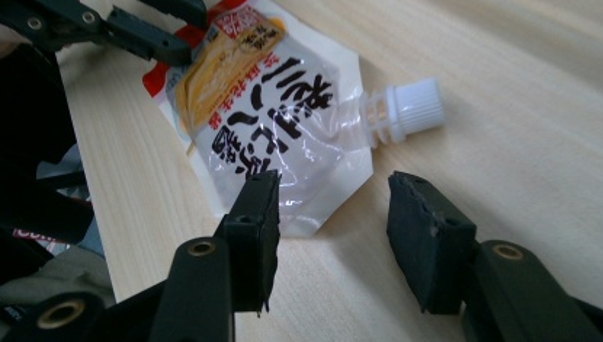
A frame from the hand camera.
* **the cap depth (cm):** 11.3
